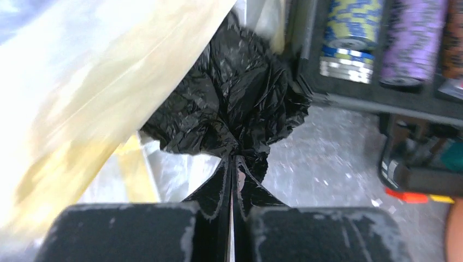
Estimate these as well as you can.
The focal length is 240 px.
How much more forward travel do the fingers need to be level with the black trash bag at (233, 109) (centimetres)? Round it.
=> 4
